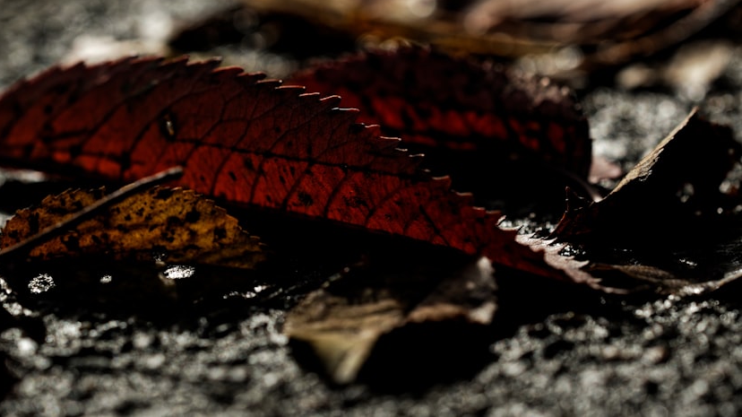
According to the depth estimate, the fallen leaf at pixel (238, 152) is 202 mm from the camera.
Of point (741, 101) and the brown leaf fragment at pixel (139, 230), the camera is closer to the brown leaf fragment at pixel (139, 230).
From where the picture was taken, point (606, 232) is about 199 mm away.
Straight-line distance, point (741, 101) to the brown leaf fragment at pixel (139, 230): 113 mm.
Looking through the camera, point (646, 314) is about 185 mm away.
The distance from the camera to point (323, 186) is 196 mm.
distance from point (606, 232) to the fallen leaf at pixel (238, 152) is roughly 48 mm
